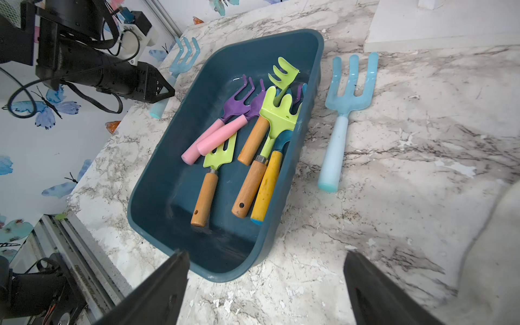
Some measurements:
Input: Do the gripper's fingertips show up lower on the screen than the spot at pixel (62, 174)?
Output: yes
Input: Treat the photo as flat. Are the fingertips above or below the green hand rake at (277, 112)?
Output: below
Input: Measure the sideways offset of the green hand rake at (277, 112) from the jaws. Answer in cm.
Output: 2.3 to the right
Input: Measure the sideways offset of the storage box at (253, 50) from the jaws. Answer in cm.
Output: 1.8 to the left
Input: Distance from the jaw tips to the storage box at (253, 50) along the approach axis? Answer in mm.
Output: 335
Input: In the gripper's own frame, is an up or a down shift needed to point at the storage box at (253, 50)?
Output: up
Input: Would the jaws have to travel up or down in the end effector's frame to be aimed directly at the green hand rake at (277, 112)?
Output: up
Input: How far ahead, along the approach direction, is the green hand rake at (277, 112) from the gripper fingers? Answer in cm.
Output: 22.1
